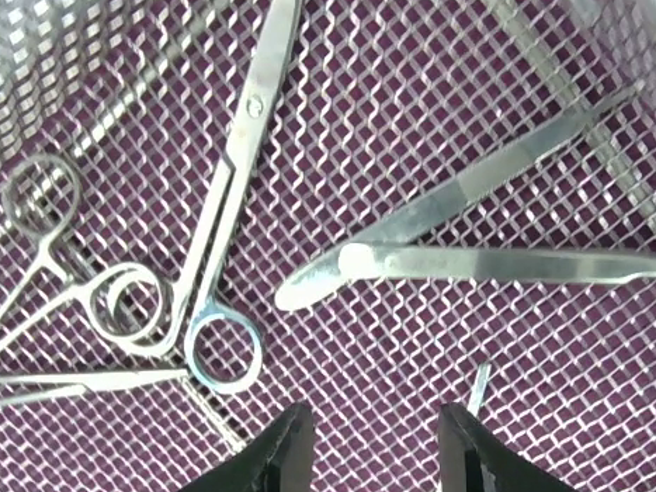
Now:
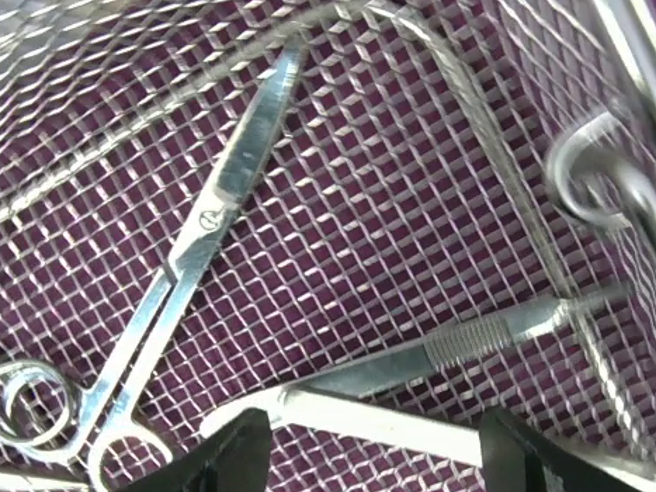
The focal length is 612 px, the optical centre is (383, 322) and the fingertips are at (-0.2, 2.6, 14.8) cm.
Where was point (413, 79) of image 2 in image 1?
out of view
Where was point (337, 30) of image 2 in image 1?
out of view
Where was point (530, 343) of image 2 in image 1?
[552, 161]
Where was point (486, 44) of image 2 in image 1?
out of view
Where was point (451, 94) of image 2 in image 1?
out of view
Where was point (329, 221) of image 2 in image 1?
[356, 89]
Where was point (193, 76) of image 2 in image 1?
out of view
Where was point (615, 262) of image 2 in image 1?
[617, 70]
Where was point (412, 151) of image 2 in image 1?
[417, 9]
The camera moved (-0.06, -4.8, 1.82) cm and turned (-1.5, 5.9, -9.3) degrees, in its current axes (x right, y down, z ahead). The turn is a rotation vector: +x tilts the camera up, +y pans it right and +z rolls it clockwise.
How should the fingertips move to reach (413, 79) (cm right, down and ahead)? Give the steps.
Same point in image 1: out of view, so can't triangulate
Estimated depth ≈ 14.5 cm
Right of the camera = (x - centre x) * depth / focal length = (413 - 383) * 14.5 / 612 = 0.7 cm
Down from the camera = (y - centre y) * depth / focal length = (79 - 322) * 14.5 / 612 = -5.8 cm
Offset = (right, down, depth) - fingertips = (0.7, -5.8, 14.5) - (-0.2, 2.6, 14.8) = (0.9, -8.4, -0.3) cm
Would closing now pinch that exact spot? no
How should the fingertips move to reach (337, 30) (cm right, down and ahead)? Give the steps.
Same point in image 1: out of view, so can't triangulate
Estimated depth ≈ 14.3 cm
Right of the camera = (x - centre x) * depth / focal length = (337 - 383) * 14.3 / 612 = -1.1 cm
Down from the camera = (y - centre y) * depth / focal length = (30 - 322) * 14.3 / 612 = -6.8 cm
Offset = (right, down, depth) - fingertips = (-1.1, -6.8, 14.3) - (-0.2, 2.6, 14.8) = (-0.9, -9.4, -0.5) cm
Would closing now pinch that exact spot? no
